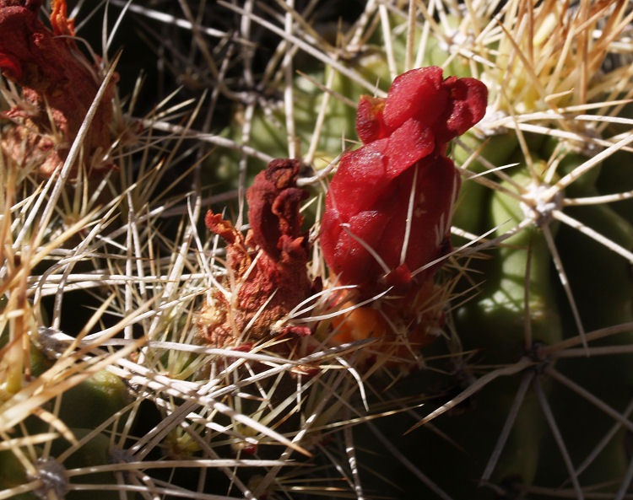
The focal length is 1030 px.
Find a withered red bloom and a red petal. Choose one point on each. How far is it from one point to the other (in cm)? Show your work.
Withered red bloom: pixel (398, 181), depth ≈ 13.9 cm
Red petal: pixel (359, 179), depth ≈ 13.8 cm
Offset across the image ≈ 0.5 cm
Depth offset = 13.9 - 13.8 = 0.1 cm
Straight-line distance = √(offset across the image² + depth offset²) = √(0.5² + 0.1²) = 0.5 cm
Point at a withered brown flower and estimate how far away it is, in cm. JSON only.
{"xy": [262, 267], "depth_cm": 13.9}
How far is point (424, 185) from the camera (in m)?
0.139
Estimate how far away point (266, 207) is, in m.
0.132
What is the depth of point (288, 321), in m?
0.140
